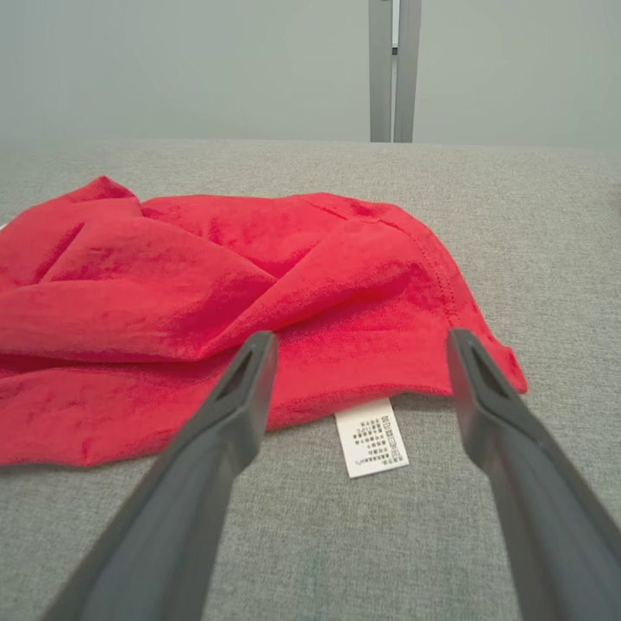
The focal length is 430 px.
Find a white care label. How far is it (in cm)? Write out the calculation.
Location: (370, 438)
Edges: (362, 404), (379, 471)
Apparent size = sqrt((379 - 362)^2 + (471 - 404)^2) = 69 px
True size: about 3.0 cm
Distance from the camera = focal length * true size / apparent size = 430 * 3.0 / 69 = 18.7 cm
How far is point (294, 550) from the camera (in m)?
0.16
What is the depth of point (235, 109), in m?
0.75
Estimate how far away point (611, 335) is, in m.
0.22
